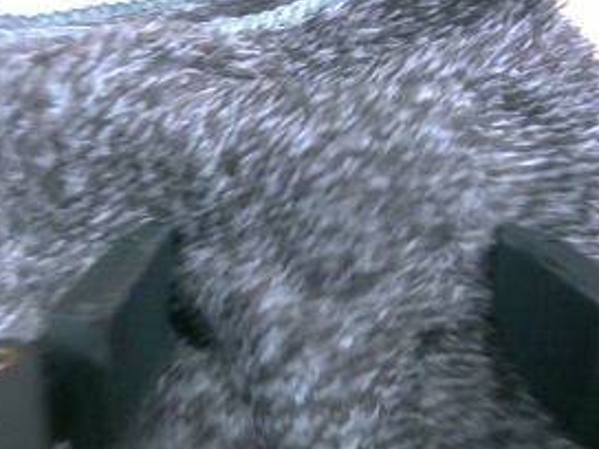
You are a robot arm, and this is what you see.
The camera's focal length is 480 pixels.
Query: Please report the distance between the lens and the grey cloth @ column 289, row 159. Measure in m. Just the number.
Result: 0.097
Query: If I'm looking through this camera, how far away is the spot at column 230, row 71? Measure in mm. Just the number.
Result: 110
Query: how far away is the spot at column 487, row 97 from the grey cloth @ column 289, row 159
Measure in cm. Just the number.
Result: 4.8
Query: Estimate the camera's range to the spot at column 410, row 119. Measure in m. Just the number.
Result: 0.100
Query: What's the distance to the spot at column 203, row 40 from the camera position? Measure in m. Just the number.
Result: 0.115
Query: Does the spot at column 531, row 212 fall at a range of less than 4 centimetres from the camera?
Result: Nope
